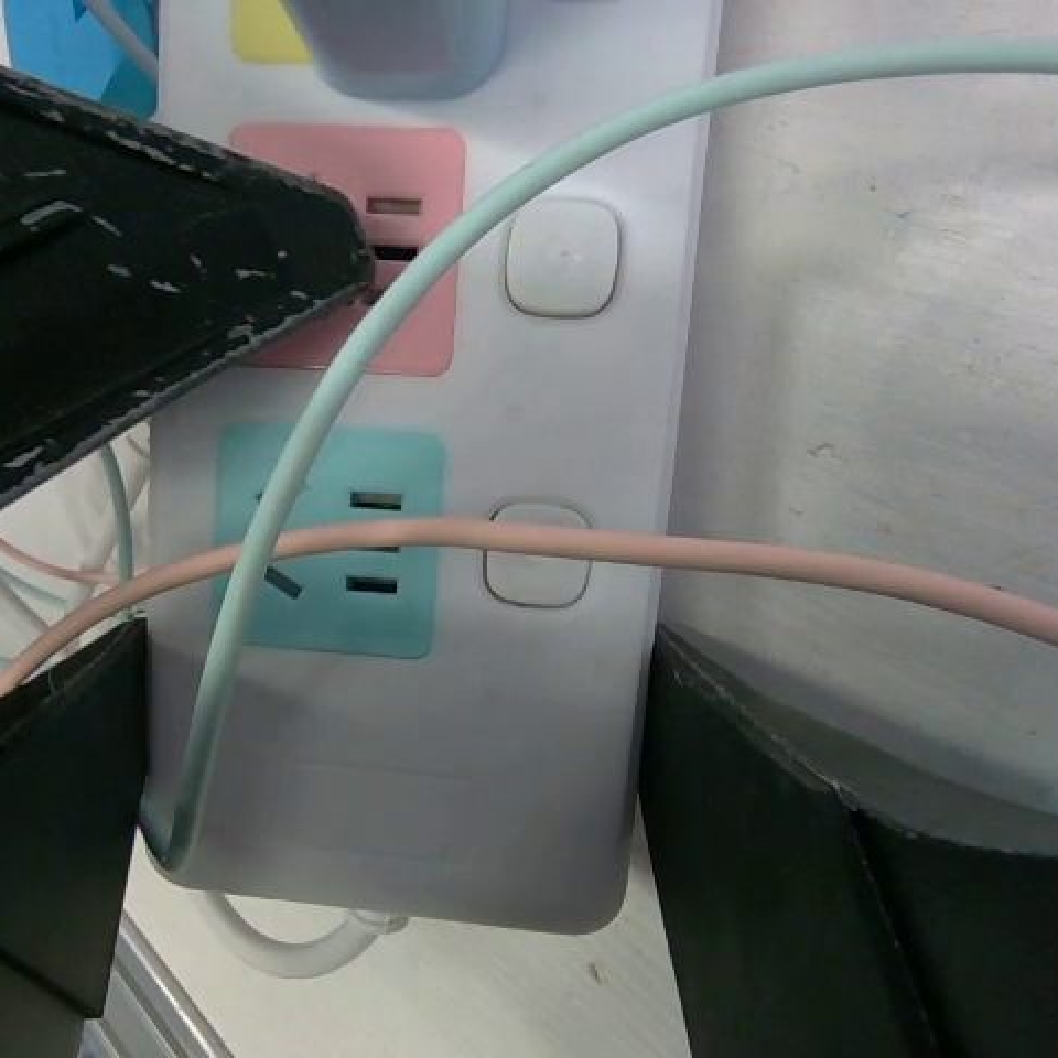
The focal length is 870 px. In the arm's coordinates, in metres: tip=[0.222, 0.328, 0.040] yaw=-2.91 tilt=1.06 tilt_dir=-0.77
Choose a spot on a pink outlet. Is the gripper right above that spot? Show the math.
Pink outlet: pixel (400, 177)
Spot straight below the gripper: (393, 647)
Gap right in the image ≈ 0.020 m
Gap up in the image ≈ 0.069 m
Image right, in the arm's axes = (cos(yaw), sin(yaw)) = (cos(-2.91), sin(-2.91)) = (-0.973, -0.230)
Image up, in the arm's axes = (-sin(yaw), cos(yaw)) = (0.230, -0.973)
Move = gap right · image right + gap up · image up = 0.020 · (-0.973, -0.230) + 0.069 · (0.230, -0.973) = (-0.004, -0.072) m
New position = tip + move = (0.222, 0.328) + (-0.004, -0.072) = (0.218, 0.256) m
Distance to move = √((-0.004)² + (-0.072)²) = 0.072 m
Lined up (within 0.02 m)? 0.072 ≥ 0.02, so no
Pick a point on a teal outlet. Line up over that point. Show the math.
Teal outlet: pixel (351, 600)
Spot straight below the gripper: (393, 647)
Gap right in the image ≈ 0.010 m, after correcting for the viewing angle (in raw pixels, the point is left of the landing spot)
Gap up in the image ≈ 0.011 m
Image right, in the arm's axes = (cos(yaw), sin(yaw)) = (cos(-2.91), sin(-2.91)) = (-0.973, -0.230)
Image up, in the arm's axes = (-sin(yaw), cos(yaw)) = (0.230, -0.973)
Move = gap right · image right + gap up · image up = 0.010 · (-0.973, -0.230) + 0.011 · (0.230, -0.973) = (-0.007, -0.013) m
New position = tip + move = (0.222, 0.328) + (-0.007, -0.013) = (0.215, 0.315) m
Distance to move = √((-0.007)² + (-0.013)²) = 0.015 m
Lined up to begin with (within 0.02 m)? 0.015 < 0.02, so yes
